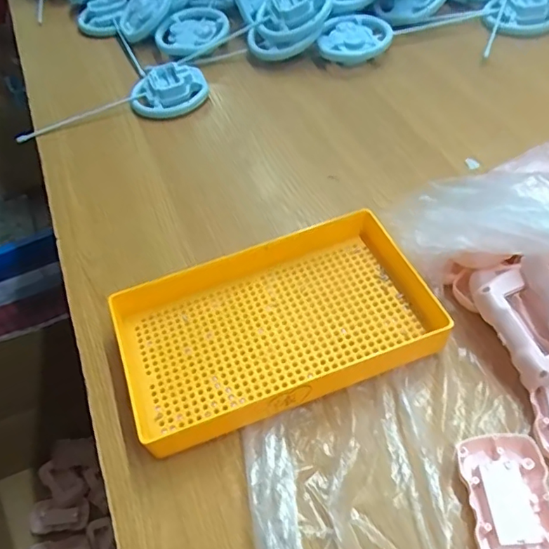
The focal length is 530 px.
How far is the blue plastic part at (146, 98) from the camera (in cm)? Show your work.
Opposite edges: (16, 142), (205, 78)
Real size ≈ 25.3 cm
Size in the image = √((205 − 16)² + (142 − 78)²) = 200 px
Depth = focal length × real size / size in the image = 530 × 25.3 / 200 = 67.0 cm
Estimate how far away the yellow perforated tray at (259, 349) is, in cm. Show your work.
Opposite edges: (124, 380), (418, 273)
Real size ≈ 25.4 cm
Size in the image = √((418 − 124)² + (380 − 273)²) = 313 px
Depth = focal length × real size / size in the image = 530 × 25.4 / 313 = 43.0 cm
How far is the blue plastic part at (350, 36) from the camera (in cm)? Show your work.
Opposite edges: (316, 40), (392, 40)
Real size ≈ 10.1 cm
Size in the image = 392 − 316 = 76 px
Depth = focal length × real size / size in the image = 530 × 10.1 / 76 = 70.4 cm
